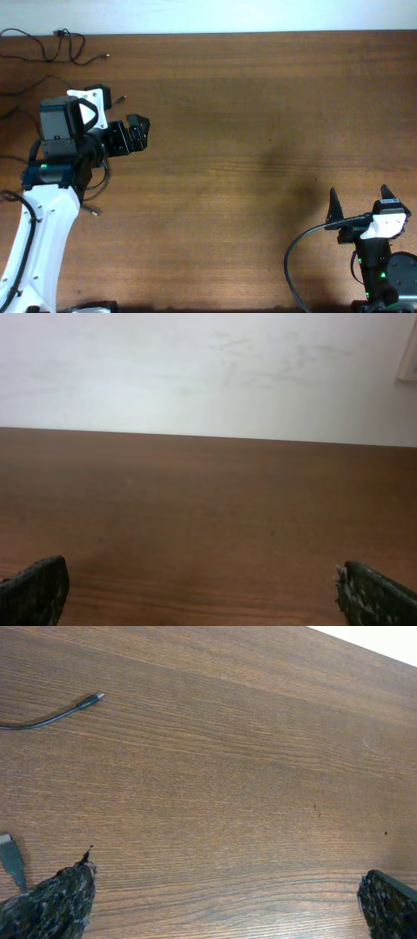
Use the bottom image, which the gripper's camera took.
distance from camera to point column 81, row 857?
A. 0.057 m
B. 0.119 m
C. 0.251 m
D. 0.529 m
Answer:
C.
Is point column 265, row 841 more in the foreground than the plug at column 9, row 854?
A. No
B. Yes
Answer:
A.
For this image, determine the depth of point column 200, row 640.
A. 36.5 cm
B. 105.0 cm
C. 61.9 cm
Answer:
A.
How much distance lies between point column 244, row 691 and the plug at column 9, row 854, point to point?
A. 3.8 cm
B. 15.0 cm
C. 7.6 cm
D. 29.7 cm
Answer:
D.
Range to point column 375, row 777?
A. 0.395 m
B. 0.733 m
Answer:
A.
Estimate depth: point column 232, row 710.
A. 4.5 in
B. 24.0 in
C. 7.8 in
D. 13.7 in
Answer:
D.
